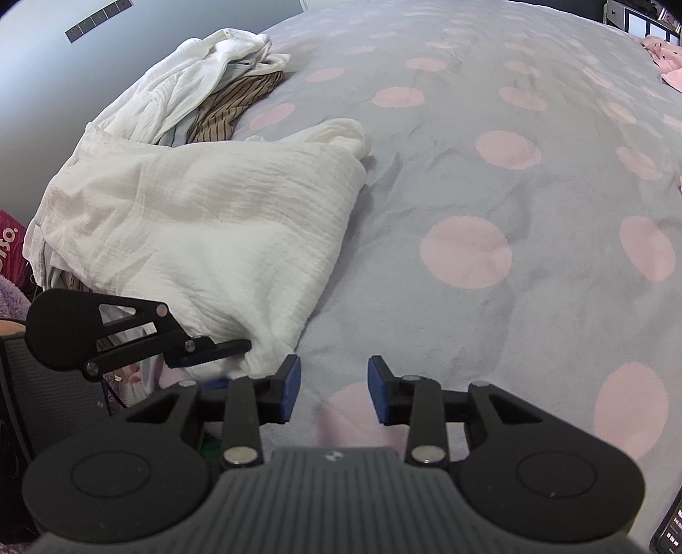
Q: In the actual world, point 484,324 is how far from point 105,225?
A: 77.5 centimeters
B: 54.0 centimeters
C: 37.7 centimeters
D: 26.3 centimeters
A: C
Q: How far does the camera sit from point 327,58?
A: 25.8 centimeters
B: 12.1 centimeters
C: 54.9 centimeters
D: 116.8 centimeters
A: C
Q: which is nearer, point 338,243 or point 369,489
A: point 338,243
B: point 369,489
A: B
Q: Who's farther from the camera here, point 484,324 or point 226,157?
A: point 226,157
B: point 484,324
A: A
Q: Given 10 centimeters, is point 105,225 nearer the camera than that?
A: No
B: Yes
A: A
